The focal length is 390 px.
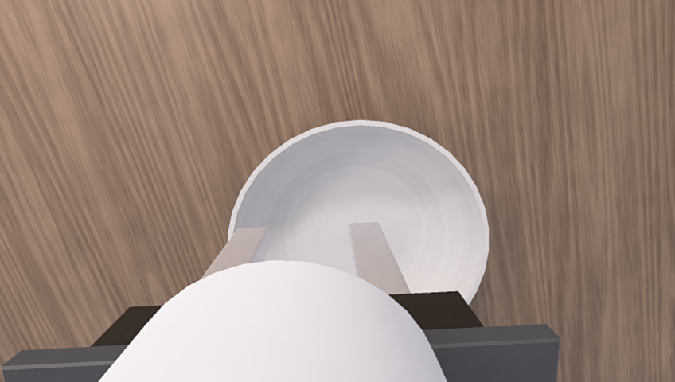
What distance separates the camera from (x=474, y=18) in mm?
250

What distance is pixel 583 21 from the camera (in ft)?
0.828

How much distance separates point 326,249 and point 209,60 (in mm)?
150

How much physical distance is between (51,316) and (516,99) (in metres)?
0.374

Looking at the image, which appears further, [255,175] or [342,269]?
[342,269]

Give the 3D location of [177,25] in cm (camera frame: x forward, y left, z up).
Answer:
(24.7, 10.1, 10.4)

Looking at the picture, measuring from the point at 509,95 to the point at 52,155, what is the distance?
1.024 ft

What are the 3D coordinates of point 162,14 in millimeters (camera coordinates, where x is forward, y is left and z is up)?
(245, 110, 111)

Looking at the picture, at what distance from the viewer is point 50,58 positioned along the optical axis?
0.821 feet

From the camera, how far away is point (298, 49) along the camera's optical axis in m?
0.253

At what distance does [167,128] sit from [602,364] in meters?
0.383

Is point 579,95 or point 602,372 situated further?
point 602,372

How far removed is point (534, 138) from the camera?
0.889 ft

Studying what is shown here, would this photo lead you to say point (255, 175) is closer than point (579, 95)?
Yes

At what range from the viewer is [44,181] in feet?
0.887

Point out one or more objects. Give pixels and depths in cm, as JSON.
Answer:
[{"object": "bowl", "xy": [370, 189], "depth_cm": 27.3}]

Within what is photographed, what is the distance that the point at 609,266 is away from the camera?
297 mm

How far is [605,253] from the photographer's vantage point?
295mm
